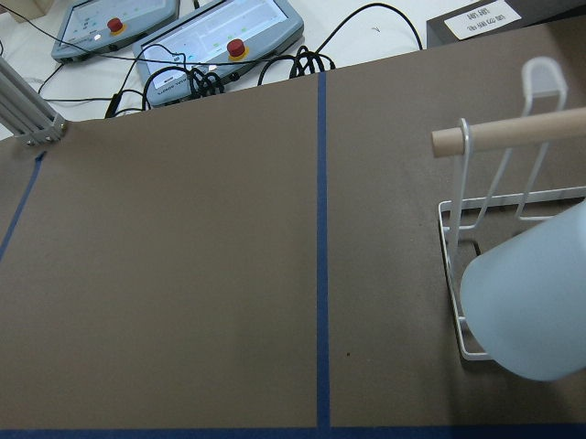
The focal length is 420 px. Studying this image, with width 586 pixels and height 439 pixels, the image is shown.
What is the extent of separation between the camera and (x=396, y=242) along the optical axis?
374mm

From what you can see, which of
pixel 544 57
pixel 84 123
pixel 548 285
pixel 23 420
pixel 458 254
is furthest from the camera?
pixel 84 123

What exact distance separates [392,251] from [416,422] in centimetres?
13.7

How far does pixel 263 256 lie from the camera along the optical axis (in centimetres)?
40.5

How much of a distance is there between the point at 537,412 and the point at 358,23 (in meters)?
0.637

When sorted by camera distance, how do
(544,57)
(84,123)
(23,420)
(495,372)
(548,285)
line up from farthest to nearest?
(84,123) > (544,57) > (23,420) > (495,372) > (548,285)

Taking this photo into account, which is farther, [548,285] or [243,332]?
[243,332]

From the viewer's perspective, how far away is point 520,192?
36.5cm

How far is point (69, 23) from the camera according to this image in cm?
97.8

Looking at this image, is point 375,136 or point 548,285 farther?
point 375,136

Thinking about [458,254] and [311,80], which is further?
[311,80]

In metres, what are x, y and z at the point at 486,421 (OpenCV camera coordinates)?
(0.130, 0.138, 0.286)

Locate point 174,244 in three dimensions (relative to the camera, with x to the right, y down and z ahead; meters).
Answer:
(-0.125, 0.028, 0.443)

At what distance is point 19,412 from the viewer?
0.390 meters

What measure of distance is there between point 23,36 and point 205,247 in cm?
101.6

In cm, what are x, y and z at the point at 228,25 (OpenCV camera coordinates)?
(-12.0, -35.2, 77.2)

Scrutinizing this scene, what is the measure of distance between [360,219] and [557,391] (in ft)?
0.650

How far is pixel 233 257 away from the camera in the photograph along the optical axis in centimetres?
41.4

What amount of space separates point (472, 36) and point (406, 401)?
1.470ft

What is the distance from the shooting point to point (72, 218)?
0.507 meters

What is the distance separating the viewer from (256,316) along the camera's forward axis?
0.374 meters

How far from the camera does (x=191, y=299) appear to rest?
402 mm

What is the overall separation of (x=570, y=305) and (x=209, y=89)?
23.02 inches
